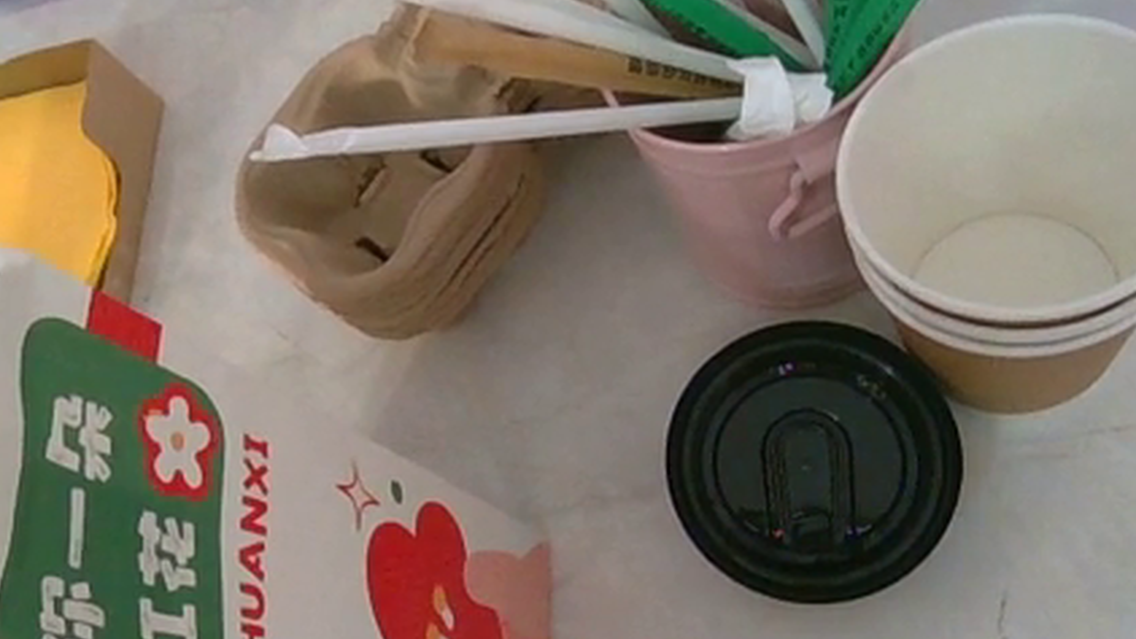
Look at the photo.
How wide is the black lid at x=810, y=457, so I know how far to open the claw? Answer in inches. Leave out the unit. 3.5
